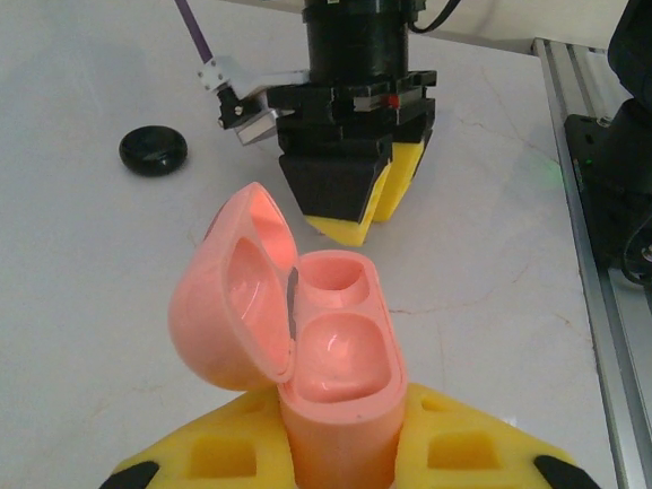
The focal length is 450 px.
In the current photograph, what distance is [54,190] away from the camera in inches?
12.73

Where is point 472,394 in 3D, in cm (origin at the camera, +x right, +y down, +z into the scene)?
(7.9, 8.1, 23.5)

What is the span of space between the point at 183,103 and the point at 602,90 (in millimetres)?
451

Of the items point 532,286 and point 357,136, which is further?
point 532,286

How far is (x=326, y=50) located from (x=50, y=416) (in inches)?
8.98

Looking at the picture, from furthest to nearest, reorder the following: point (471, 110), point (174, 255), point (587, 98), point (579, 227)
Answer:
point (587, 98) → point (471, 110) → point (579, 227) → point (174, 255)

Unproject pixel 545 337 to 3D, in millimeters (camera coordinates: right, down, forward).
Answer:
(132, 56, 262)

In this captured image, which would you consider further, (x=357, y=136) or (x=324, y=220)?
(x=324, y=220)

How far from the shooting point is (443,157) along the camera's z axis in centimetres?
38.0

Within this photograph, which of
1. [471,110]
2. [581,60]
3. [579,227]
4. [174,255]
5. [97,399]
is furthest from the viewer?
[581,60]

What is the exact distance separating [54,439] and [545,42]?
655 mm

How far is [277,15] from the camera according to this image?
57.0 cm

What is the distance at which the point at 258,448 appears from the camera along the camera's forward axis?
6.7cm

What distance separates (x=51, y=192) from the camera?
0.321 metres

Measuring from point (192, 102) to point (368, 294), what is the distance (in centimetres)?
38.1

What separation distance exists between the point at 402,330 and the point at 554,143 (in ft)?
0.875

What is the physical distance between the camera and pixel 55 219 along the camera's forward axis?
0.304 metres

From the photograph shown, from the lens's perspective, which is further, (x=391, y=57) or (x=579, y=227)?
(x=579, y=227)

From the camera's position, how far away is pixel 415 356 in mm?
248

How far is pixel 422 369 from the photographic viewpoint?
0.243 m

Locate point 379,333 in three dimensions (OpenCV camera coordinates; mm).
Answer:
(9, 16, 78)

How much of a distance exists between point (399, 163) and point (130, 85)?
29.0 cm

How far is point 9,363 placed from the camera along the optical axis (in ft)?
0.763
